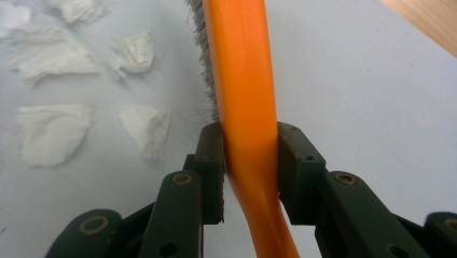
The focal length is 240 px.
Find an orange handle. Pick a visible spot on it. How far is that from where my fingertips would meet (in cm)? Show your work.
Where the fingertips would meet: pixel (246, 142), depth ≈ 11.2 cm
Orange handle: pixel (235, 17), depth ≈ 8.1 cm
Forward = object depth − fingertip depth = 8.1 − 11.2 = -3.1 cm
Right of the fingertips ≈ -0.6 cm
Down from the fingertips ≈ -4.5 cm
Total distance = √(forward² + right² + down²) = √((-3.1)² + (-0.6)² + (-4.5)²) = 5.5 cm
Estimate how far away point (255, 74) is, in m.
0.085
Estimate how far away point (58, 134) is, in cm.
16.2
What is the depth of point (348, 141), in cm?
19.9
